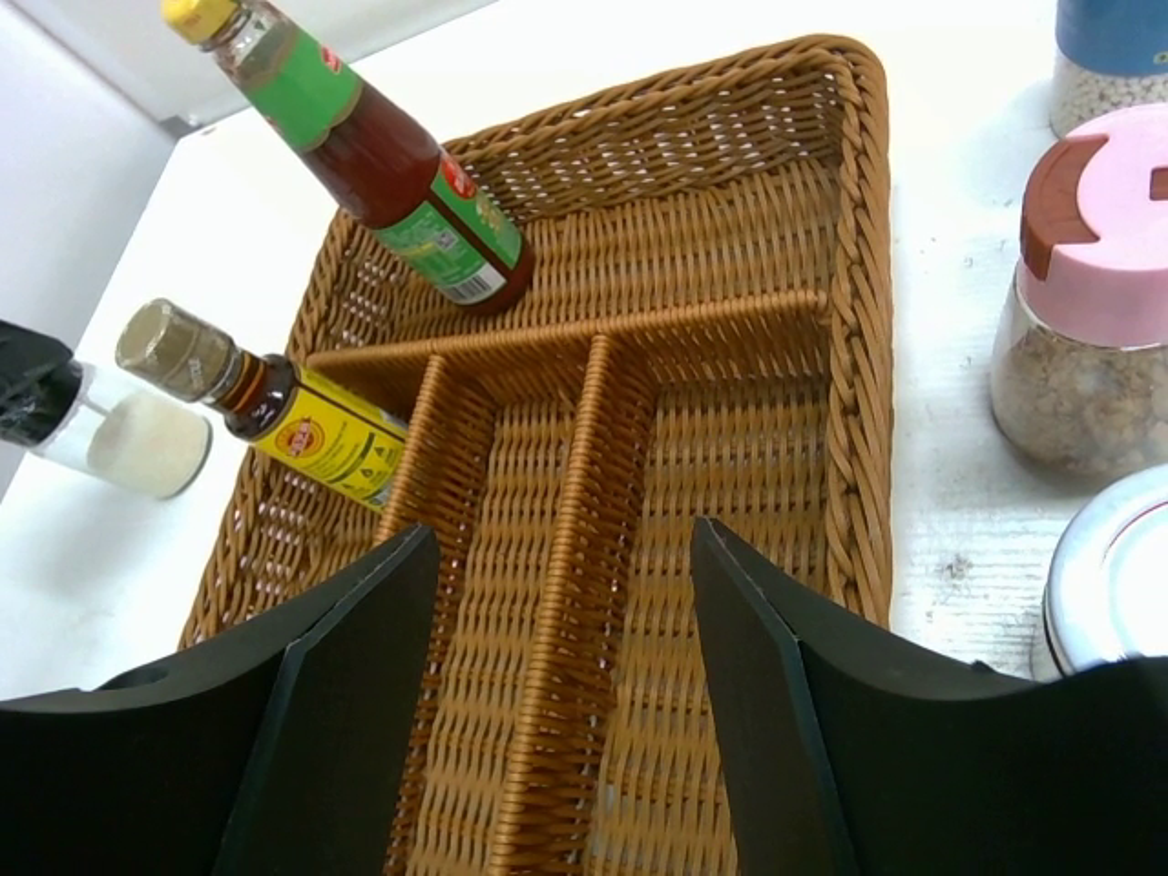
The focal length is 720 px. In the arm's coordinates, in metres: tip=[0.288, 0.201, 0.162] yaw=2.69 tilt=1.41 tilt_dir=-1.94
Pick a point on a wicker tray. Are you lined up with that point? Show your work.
Wicker tray: at (690, 364)
Spot straight below the gripper: (757, 663)
Offset right in the image ≈ -0.005 m
Offset up in the image ≈ 0.116 m
Image right, in the arm's axes = (cos(yaw), sin(yaw)) = (cos(2.69), sin(2.69)) = (-0.900, 0.436)
Image up, in the arm's axes = (-sin(yaw), cos(yaw)) = (-0.436, -0.900)
Move = offset right × image right + offset up × image up = -0.005 × (-0.900, 0.436) + 0.116 × (-0.436, -0.900) = (-0.046, -0.107) m
Target = tip + move = (0.288, 0.201) + (-0.046, -0.107) = (0.242, 0.094) m
Length of the move = √((-0.046)² + (-0.107)²) = 0.116 m
Lined up (within 0.02 m)? 0.116 ≥ 0.02, so no
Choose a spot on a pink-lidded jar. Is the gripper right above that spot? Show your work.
Pink-lidded jar: at (1081, 347)
Spot straight below the gripper: (757, 663)
Offset right in the image ≈ 0.112 m
Offset up in the image ≈ 0.051 m
Image right, in the arm's axes = (cos(yaw), sin(yaw)) = (cos(2.69), sin(2.69)) = (-0.900, 0.436)
Image up, in the arm's axes = (-sin(yaw), cos(yaw)) = (-0.436, -0.900)
Move = offset right × image right + offset up × image up = 0.112 × (-0.900, 0.436) + 0.051 × (-0.436, -0.900) = (-0.123, 0.003) m
Target = tip + move = (0.288, 0.201) + (-0.123, 0.003) = (0.165, 0.204) m
Length of the move = √((-0.123)² + 0.003²) = 0.123 m
Lined up (within 0.02 m)? 0.123 ≥ 0.02, so no
